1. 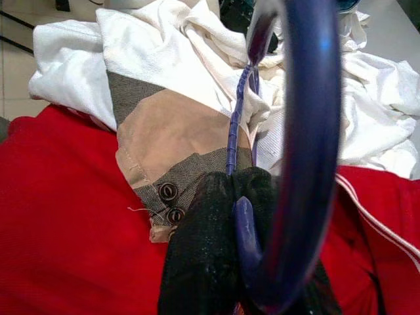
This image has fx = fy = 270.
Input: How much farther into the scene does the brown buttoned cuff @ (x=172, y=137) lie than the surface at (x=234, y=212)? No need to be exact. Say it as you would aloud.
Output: three inches
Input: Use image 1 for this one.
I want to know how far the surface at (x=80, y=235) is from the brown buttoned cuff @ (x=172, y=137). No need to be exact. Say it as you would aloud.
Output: three inches
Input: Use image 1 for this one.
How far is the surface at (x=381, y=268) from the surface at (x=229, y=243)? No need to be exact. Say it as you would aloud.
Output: six inches
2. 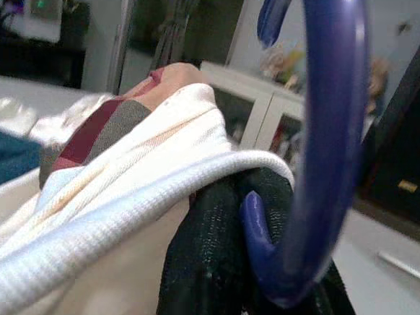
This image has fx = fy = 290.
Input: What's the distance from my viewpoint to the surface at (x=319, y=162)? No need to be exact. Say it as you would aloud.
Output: two inches
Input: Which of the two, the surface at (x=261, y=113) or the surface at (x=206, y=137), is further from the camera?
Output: the surface at (x=261, y=113)
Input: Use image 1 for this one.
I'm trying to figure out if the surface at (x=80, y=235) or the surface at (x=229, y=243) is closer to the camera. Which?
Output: the surface at (x=229, y=243)
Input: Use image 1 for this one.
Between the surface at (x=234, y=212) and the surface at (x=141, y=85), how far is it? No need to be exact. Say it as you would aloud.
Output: five inches
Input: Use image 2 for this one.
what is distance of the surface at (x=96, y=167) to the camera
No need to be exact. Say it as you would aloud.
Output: four inches
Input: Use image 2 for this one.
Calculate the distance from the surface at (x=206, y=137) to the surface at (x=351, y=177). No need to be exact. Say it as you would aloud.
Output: three inches
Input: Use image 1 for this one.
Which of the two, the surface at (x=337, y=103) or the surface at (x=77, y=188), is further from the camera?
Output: the surface at (x=77, y=188)
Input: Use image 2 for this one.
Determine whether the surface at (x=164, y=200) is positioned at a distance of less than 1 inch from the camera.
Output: no
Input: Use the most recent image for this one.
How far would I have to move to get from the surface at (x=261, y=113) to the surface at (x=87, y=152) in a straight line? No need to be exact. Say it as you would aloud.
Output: forty-three inches
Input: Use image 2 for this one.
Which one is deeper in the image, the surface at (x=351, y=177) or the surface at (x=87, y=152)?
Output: the surface at (x=87, y=152)
